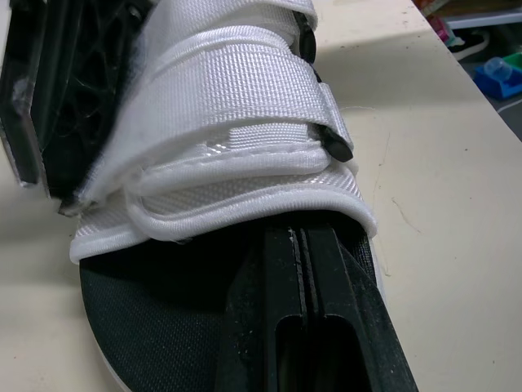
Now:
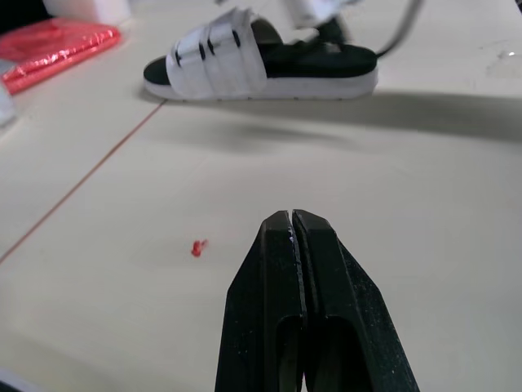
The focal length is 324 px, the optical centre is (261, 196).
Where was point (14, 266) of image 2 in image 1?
out of view
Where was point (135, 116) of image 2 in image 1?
out of view
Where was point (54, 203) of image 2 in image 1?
out of view
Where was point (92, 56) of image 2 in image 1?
out of view
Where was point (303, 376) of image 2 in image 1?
on the gripper
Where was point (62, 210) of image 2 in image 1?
out of view
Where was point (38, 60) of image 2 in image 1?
out of view
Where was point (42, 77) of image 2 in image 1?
out of view
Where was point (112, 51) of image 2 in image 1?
out of view
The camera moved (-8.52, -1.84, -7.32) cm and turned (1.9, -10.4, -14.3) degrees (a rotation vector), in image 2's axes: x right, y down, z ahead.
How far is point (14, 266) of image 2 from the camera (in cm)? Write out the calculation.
Match in image 1: out of view, so can't triangulate
Estimated depth ~ 19.8 cm
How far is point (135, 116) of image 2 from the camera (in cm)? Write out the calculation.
Match in image 1: out of view, so can't triangulate
Estimated depth ~ 31.5 cm
